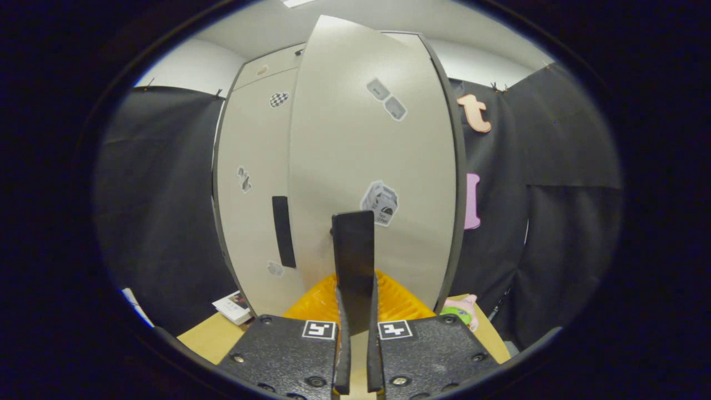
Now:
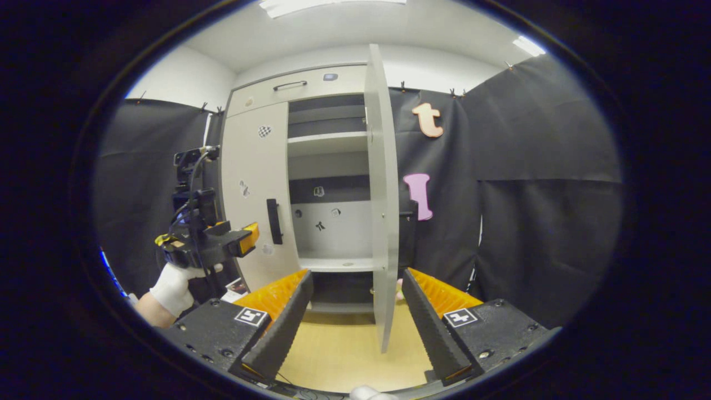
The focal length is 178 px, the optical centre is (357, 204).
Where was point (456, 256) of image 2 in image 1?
[497, 270]
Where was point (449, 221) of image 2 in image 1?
[495, 231]
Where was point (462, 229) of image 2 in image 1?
[507, 241]
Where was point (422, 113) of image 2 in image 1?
[468, 105]
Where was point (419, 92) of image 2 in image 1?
[461, 83]
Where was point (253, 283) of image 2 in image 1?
[257, 304]
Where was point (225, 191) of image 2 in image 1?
[220, 183]
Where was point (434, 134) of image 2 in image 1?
[482, 129]
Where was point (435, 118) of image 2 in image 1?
[482, 111]
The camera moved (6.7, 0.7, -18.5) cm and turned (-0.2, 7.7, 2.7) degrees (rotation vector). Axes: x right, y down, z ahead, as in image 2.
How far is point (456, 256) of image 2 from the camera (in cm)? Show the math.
In image 1: (497, 270)
Lens distortion: too large to triangulate
Depth: about 106.1 cm
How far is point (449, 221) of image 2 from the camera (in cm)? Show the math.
In image 1: (495, 231)
Lens distortion: too large to triangulate
Depth: about 103.4 cm
